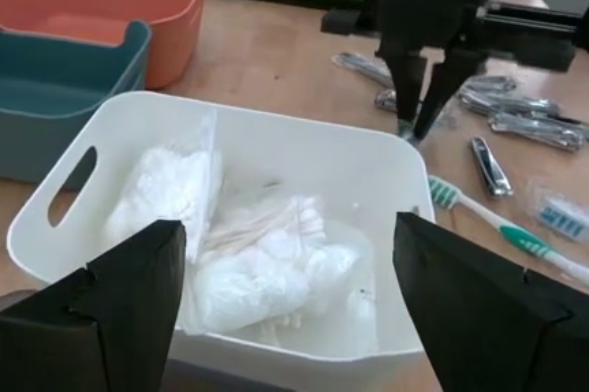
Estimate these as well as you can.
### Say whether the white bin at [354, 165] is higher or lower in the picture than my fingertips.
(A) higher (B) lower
A

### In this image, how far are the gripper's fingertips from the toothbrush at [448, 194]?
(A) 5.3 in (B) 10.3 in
B

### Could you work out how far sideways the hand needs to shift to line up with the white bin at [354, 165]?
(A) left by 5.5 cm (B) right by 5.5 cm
B

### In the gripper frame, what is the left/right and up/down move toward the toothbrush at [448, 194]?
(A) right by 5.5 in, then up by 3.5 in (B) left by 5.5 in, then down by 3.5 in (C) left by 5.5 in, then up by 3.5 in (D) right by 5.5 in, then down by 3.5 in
D

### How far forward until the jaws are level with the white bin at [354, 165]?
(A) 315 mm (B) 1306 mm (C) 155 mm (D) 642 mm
C

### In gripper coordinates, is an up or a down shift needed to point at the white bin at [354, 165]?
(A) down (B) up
A

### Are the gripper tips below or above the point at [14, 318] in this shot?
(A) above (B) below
A

